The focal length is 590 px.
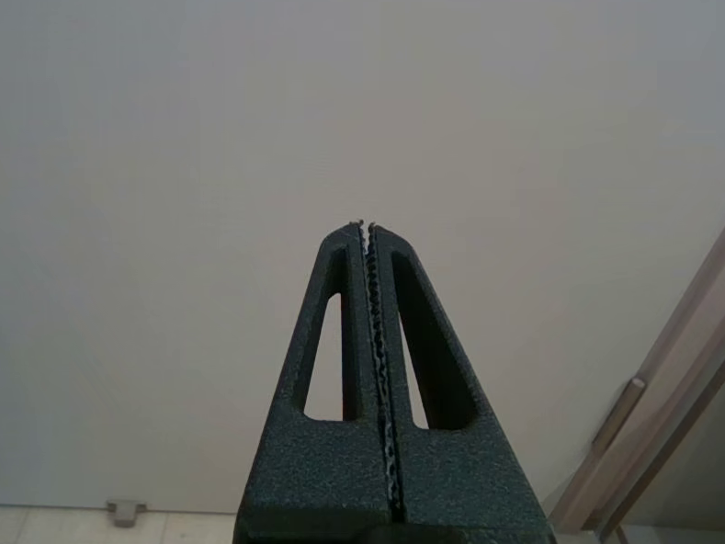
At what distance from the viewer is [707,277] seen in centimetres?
59.1

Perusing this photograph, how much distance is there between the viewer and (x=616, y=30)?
453 mm

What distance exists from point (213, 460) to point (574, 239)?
500 mm

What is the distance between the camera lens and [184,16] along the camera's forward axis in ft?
1.395

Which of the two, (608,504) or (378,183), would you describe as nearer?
(378,183)

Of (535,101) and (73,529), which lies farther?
(73,529)

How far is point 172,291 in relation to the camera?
57.3 centimetres

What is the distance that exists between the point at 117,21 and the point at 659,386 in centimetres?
64.1

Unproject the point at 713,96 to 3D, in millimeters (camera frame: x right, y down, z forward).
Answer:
(274, -138, 489)

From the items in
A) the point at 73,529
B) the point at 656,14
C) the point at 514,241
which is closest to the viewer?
the point at 656,14

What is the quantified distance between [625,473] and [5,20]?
2.695ft

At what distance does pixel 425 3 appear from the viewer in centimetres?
43.3

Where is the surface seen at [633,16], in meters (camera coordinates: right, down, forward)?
(0.195, -0.186, 0.448)

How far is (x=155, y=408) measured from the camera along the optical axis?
66.9cm

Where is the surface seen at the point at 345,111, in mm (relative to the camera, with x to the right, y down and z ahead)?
(-16, -129, 477)

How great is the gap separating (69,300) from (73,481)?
31.8cm

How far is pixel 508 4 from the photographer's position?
1.435 feet

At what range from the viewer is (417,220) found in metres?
0.541

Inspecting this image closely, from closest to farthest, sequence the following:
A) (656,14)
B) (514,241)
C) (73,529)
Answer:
(656,14)
(514,241)
(73,529)

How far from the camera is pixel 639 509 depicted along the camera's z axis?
2.600ft

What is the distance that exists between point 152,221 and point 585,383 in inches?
19.60

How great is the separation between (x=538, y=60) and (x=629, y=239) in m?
0.201

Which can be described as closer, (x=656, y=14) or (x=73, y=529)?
(x=656, y=14)
